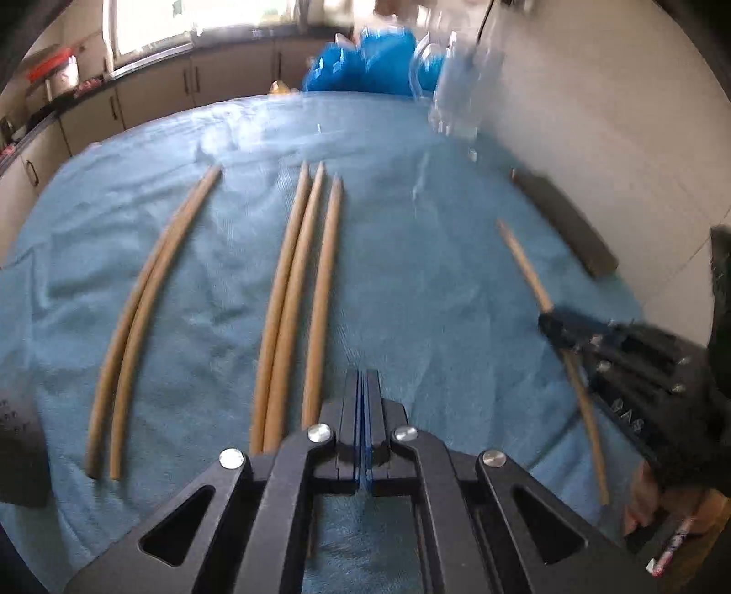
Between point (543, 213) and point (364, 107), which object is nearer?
point (543, 213)

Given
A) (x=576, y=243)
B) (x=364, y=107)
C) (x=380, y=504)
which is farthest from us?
(x=364, y=107)

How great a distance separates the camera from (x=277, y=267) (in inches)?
6.14

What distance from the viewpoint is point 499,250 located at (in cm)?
20.0

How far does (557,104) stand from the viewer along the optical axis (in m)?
0.30

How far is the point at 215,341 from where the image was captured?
0.13 m

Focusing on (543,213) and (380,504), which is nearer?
(380,504)

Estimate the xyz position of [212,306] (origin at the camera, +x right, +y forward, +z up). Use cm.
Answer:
(-8.1, 13.6, -0.1)

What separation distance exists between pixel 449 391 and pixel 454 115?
0.37 m

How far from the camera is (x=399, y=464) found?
6.6 cm

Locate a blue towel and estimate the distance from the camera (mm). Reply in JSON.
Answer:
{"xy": [411, 256], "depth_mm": 178}

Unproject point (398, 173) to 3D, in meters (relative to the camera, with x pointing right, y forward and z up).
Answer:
(0.032, 0.233, 0.119)

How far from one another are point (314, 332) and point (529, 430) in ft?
0.42

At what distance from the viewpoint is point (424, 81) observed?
0.45m

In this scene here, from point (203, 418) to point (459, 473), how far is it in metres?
0.11

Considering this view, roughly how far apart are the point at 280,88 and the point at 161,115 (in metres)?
0.79

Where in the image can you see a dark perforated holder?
(18,448)

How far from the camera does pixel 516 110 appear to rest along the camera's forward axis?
1.263ft

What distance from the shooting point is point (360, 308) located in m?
0.15
